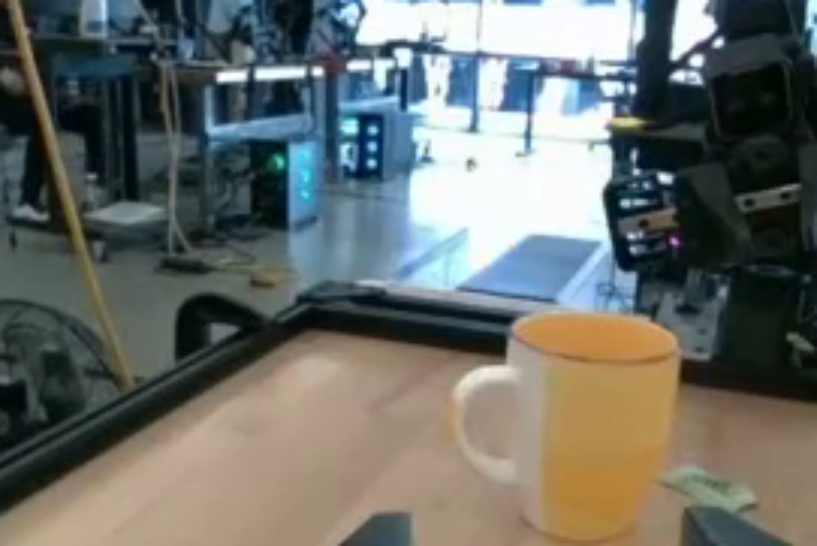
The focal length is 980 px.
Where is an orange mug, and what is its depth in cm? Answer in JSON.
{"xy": [586, 375], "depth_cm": 46.1}
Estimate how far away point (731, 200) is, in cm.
53.1
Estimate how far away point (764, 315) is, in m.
0.73
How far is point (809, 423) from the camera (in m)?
0.68
